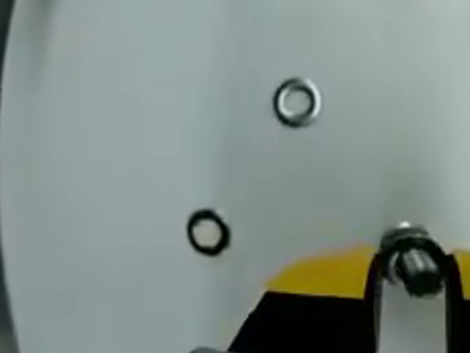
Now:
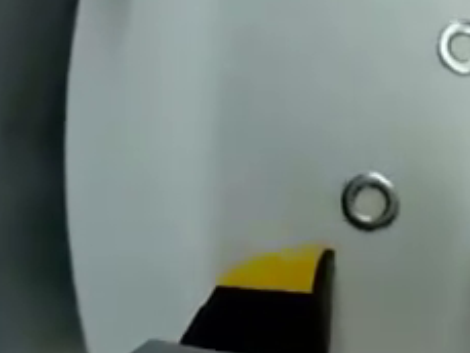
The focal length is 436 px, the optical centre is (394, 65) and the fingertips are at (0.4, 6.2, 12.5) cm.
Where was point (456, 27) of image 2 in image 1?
[293, 85]
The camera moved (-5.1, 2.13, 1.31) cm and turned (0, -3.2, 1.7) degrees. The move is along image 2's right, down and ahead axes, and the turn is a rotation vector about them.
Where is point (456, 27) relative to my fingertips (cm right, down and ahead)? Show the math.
Match in image 1: (293, 85)
Lens distortion: small
With the camera's turn undone = (293, 85) rotated by (0, 3.2, -1.7) degrees = (319, 87)
Shift in x = 319 − 456 = -137 px
Pixels from centre = 319 − 394 = -75 px
Depth = (focal length × move right − pixels from centre × move ahead) ÷ shift = (436 × (-5.1) − (-75) × 1.31) ÷ (-137) = (-2223.6 − (-98.25)) ÷ (-137) = -2125.35 ÷ (-137) = 15.5 cm
Right of the camera = (x − centre x) × depth ÷ focal length = (456 − 394) × 15.5 ÷ 436 = 2.2 cm
Down from the camera = (y − centre y) × depth ÷ focal length = (27 − 65) × 15.5 ÷ 436 = -1.4 cm
Offset = (right, down, depth) − fingertips = (2.2, -1.4, 15.5) − (0.4, 6.2, 12.5) = (1.8, -7.6, 3.0) cm
Would the fingertips close on that exact spot? no
